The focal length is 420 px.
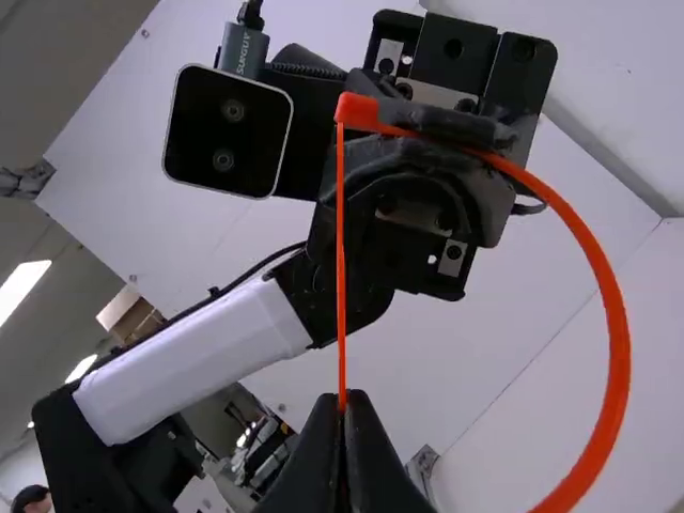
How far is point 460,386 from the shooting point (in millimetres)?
809

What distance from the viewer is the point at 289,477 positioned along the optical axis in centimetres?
6.0

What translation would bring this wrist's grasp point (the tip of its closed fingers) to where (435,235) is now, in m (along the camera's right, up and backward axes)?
(0.036, 0.045, -0.075)

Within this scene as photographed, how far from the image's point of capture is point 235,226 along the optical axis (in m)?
0.805

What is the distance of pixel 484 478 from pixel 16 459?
11.786 ft

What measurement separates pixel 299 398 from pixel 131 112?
643 millimetres

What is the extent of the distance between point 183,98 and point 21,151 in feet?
7.313

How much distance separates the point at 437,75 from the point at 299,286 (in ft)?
0.469

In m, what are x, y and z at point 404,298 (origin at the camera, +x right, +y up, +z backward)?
(0.117, -0.072, -0.807)

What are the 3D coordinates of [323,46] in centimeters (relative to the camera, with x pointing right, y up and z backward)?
(-3.7, 39.8, -77.1)

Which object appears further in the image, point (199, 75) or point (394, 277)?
point (394, 277)

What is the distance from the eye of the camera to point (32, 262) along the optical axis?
8.073ft

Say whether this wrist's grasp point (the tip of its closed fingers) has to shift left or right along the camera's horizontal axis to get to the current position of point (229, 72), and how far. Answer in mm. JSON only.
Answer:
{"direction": "left", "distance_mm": 43}

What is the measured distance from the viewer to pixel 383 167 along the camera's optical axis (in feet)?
0.355

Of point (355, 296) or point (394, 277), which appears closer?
point (394, 277)

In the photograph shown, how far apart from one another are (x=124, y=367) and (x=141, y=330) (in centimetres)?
245.9

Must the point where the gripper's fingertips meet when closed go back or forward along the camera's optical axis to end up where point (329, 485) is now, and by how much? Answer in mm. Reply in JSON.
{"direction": "back", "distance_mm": 37}

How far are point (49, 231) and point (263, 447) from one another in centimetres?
183.4

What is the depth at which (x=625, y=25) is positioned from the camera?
1.743 feet

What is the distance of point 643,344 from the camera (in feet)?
1.938

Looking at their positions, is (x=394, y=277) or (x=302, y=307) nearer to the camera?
(x=394, y=277)

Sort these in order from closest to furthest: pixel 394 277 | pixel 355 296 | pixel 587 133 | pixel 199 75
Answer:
pixel 199 75, pixel 394 277, pixel 355 296, pixel 587 133

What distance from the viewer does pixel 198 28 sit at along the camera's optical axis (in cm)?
78.3

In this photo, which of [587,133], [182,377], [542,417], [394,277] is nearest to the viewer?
[394,277]

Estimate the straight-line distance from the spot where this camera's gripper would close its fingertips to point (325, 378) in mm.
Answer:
752

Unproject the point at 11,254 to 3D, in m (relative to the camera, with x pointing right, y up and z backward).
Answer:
(-1.868, 0.037, -2.331)

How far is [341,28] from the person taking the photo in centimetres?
76.7
